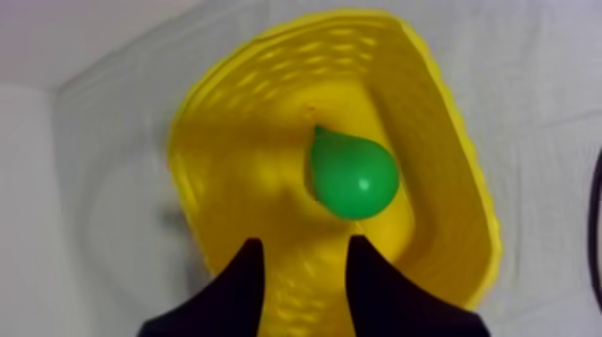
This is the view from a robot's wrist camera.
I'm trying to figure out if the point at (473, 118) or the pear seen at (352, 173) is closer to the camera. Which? The pear seen at (352, 173)
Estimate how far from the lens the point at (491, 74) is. Approximately 11.3 inches
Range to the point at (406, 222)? Approximately 12.2 inches
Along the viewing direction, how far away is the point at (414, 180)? Approximately 11.8 inches
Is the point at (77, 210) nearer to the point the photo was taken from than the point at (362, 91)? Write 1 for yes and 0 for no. 0
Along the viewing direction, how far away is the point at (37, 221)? Approximately 15.3 inches
